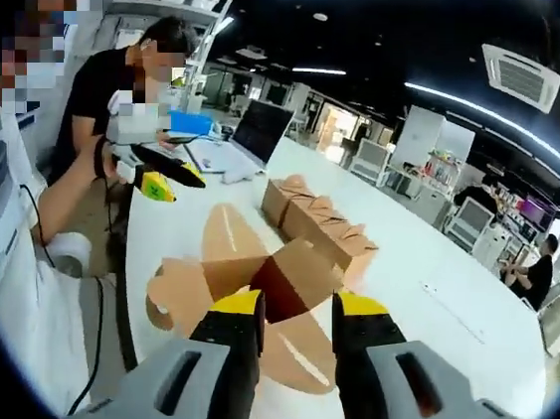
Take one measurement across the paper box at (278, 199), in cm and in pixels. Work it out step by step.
Physical span ≈ 12.8 cm
Edges: (264, 213), (302, 179)
Span in the image = √((302 - 264)² + (213 - 179)²) = 51 px
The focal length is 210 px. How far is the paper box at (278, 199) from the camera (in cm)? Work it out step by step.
Distance from the camera = focal length × physical span / span in the image = 210 × 12.8 / 51 = 52.7 cm
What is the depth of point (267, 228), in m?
0.471
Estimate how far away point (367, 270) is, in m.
0.442
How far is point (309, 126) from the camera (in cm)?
530.2
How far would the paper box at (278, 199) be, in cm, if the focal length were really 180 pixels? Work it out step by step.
Distance from the camera = focal length × physical span / span in the image = 180 × 12.8 / 51 = 45.2 cm
